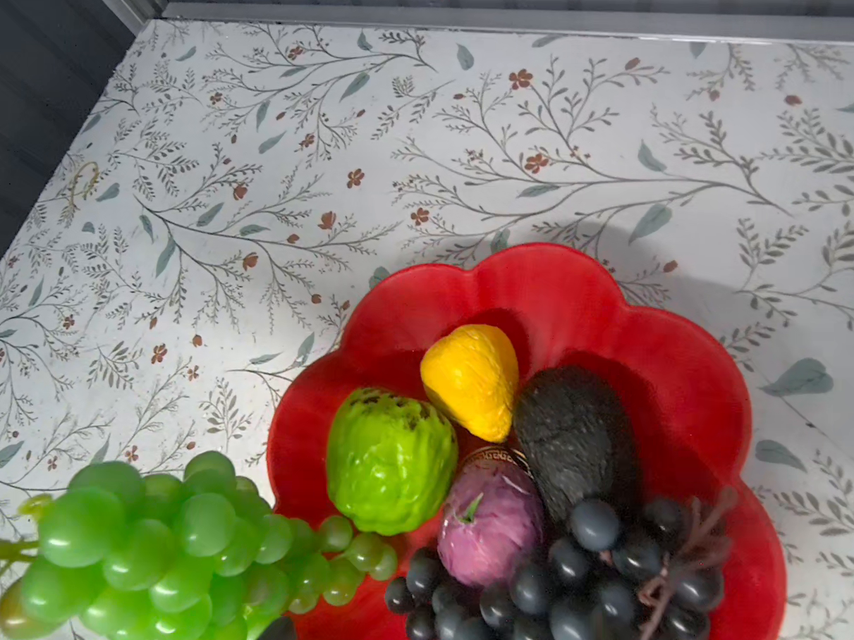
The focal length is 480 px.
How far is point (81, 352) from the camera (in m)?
0.426
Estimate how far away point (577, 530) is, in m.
0.183
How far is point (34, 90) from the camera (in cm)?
54.1
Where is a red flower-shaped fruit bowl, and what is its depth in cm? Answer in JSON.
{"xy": [540, 289], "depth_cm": 26.4}
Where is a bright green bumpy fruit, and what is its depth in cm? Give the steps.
Location: (390, 445)
Edges: (328, 448), (450, 482)
Size in the image = √((450 - 328)² + (482 - 448)²) = 127 px
Actual size ≈ 6.4 cm
Distance = focal length · actual size / size in the image = 480 · 6.4 / 127 = 24.2 cm
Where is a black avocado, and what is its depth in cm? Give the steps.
Location: (573, 430)
Edges: (529, 466), (632, 430)
Size in the image = √((632 - 529)² + (466 - 430)²) = 109 px
Actual size ≈ 5.0 cm
Distance = focal length · actual size / size in the image = 480 · 5.0 / 109 = 22.0 cm
